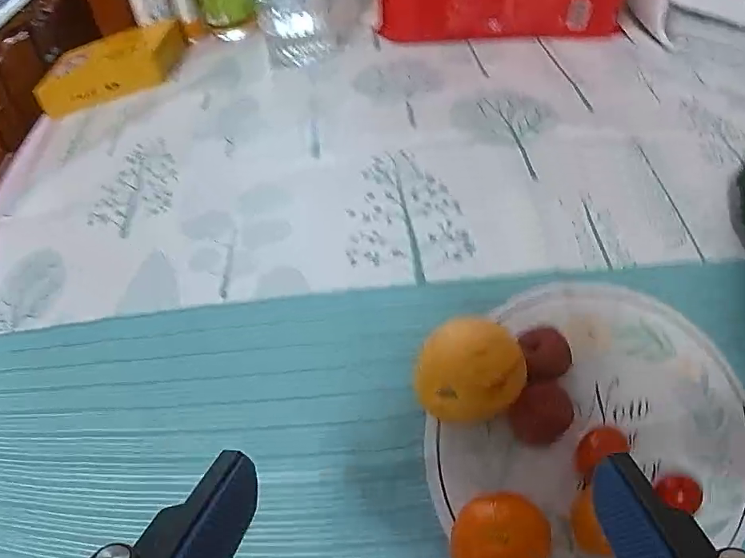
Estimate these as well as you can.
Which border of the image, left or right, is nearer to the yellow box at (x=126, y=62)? left
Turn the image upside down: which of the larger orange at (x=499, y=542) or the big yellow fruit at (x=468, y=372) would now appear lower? the big yellow fruit
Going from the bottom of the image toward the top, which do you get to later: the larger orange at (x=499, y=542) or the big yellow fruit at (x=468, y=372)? the big yellow fruit
